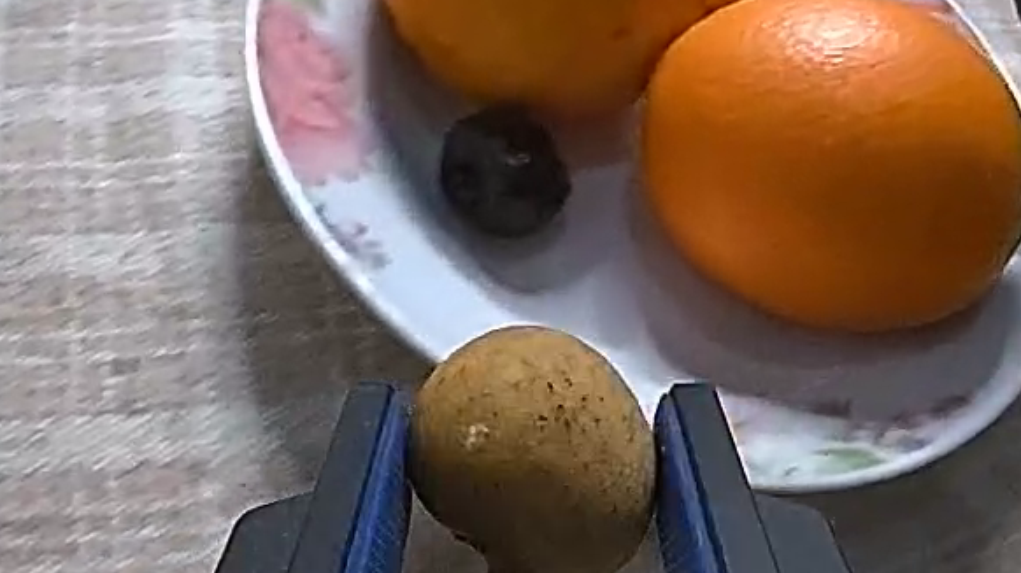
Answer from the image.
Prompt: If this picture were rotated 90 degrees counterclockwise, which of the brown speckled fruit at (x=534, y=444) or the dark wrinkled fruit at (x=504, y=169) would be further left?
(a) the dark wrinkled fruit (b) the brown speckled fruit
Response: (a) the dark wrinkled fruit

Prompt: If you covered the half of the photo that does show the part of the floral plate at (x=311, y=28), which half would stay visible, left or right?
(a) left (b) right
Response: (b) right

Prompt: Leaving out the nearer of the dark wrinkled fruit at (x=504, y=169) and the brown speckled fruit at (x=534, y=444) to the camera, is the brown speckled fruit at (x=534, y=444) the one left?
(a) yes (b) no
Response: (b) no

